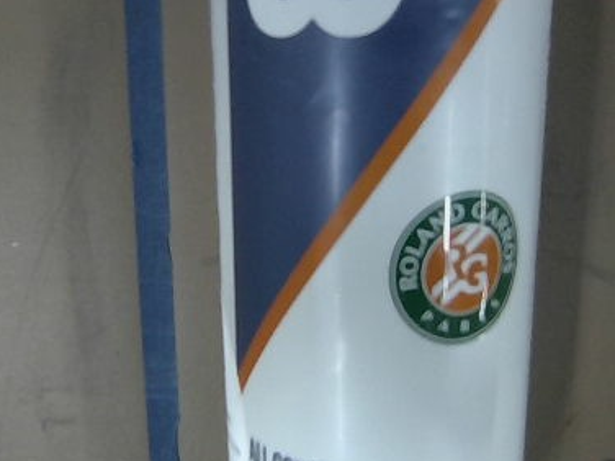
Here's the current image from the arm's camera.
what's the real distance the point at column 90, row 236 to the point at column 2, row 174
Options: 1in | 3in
1in

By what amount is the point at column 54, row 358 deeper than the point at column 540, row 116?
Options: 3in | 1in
3in

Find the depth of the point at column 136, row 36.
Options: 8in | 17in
8in

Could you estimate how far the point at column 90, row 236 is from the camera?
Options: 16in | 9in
9in

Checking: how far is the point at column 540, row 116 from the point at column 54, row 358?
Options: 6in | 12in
6in

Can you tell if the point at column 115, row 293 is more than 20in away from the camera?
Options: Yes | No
No

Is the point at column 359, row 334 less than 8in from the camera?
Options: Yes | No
Yes

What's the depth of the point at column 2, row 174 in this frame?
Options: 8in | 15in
8in

